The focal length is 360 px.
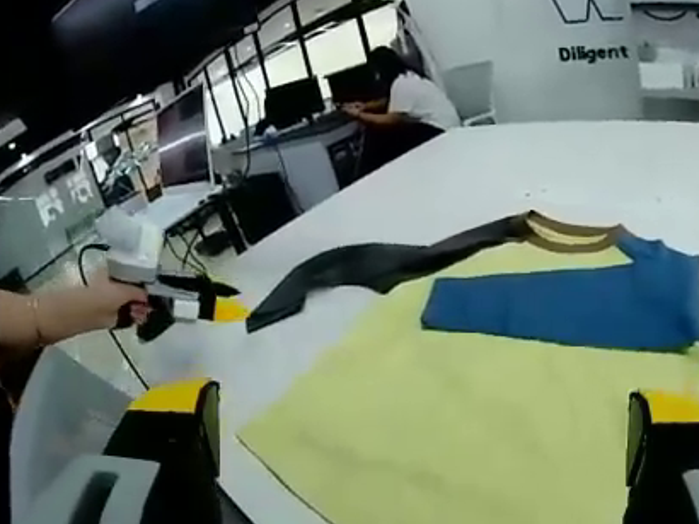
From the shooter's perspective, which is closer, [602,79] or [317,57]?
[602,79]

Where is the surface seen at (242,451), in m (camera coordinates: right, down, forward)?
(-0.105, 0.174, 0.290)

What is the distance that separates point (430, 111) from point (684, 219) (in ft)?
6.304

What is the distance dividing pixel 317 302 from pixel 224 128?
6.440 metres

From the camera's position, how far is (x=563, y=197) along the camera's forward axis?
1.638 ft

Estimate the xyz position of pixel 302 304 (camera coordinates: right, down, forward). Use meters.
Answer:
(-0.063, 0.057, 0.478)

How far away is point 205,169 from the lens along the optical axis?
28.05 inches

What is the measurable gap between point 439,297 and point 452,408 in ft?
0.486

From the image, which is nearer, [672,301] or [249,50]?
[672,301]

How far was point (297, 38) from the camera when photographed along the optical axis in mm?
3978

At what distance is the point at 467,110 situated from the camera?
213.6 cm

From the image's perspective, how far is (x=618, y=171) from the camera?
1.680 feet

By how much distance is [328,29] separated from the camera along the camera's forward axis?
11.897 ft

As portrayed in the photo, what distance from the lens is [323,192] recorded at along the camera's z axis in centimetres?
245.8

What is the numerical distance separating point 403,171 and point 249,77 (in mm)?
5149

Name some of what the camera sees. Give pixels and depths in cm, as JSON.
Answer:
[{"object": "brown collar", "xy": [573, 229], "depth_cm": 39.8}]

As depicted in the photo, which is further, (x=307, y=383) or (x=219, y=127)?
(x=219, y=127)

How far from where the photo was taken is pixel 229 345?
450mm
